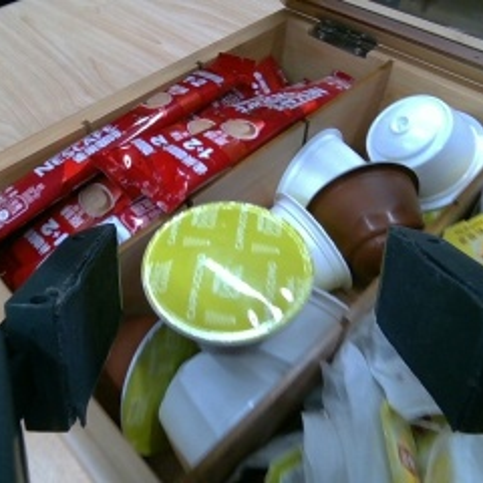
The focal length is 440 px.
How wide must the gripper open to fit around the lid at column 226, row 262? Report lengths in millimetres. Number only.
52
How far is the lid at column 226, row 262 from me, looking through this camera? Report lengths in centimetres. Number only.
13.6
